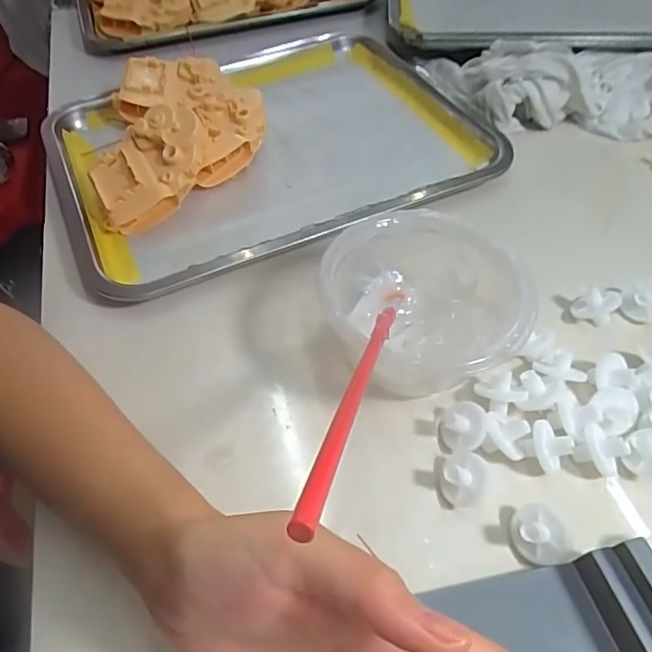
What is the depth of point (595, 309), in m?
0.329
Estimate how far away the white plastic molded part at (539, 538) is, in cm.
25.6
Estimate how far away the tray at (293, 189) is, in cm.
45.0
